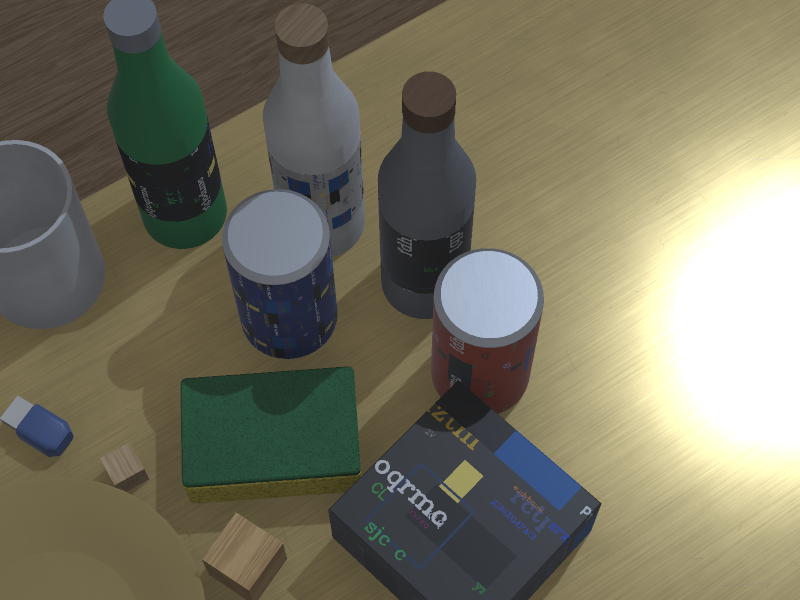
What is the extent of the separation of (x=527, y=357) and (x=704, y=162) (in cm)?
24.3

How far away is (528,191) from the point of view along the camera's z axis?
1.062 m

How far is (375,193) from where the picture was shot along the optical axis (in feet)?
3.482

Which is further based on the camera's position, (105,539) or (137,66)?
(105,539)

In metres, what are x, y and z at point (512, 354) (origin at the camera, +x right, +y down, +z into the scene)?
(0.068, 0.033, 0.898)

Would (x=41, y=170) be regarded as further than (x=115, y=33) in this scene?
Yes

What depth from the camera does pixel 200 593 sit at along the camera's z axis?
0.914 meters

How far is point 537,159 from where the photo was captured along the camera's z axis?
1.073m

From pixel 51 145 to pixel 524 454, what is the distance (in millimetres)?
821

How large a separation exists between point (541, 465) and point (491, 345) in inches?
3.39

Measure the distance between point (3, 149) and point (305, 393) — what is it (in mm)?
248

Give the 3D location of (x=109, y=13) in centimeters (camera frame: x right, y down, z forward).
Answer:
(-16.5, -16.3, 84.8)

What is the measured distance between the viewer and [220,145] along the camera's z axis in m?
1.079

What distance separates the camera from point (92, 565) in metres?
0.942

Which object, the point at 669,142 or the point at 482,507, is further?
the point at 669,142

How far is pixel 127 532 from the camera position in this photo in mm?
940

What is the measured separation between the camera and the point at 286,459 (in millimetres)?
934

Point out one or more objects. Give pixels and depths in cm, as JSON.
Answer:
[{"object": "can", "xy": [281, 272], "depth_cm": 89.8}, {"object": "block", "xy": [245, 558], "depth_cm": 91.1}]
